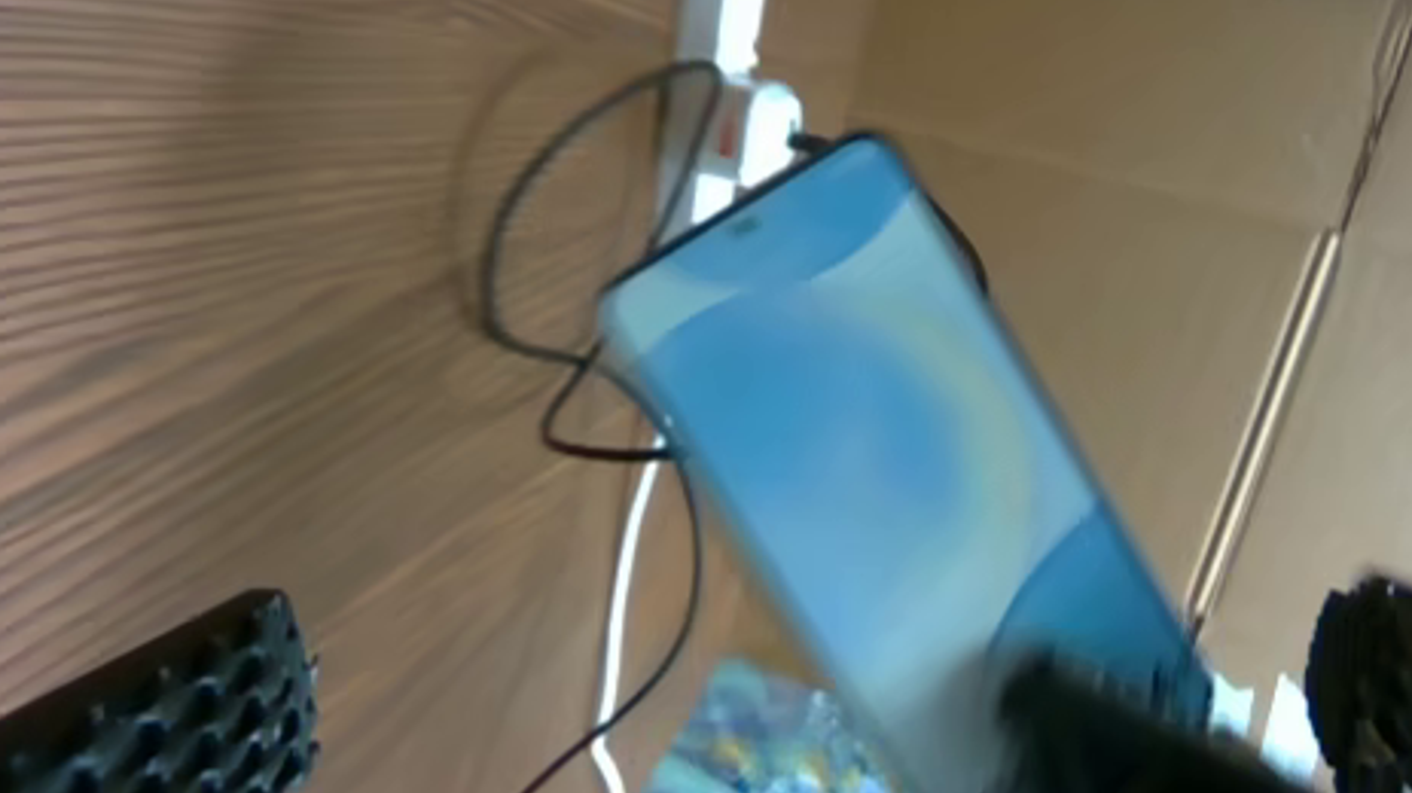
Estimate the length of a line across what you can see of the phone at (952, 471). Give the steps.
Physical size ~ 7.2 cm
Edges: (772, 588), (1051, 407)
Size in pixels = sqrt((1051 - 772)**2 + (588 - 407)**2) = 333 px
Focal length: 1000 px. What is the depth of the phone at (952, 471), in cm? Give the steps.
Distance from the camera = focal length * physical size / size in pixels = 1000 * 7.2 / 333 = 21.6 cm
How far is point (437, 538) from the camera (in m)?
0.390
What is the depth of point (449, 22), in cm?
30.9
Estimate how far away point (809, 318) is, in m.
0.209
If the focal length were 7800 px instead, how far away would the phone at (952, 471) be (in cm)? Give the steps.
Distance from the camera = focal length * physical size / size in pixels = 7800 * 7.2 / 333 = 168.6 cm
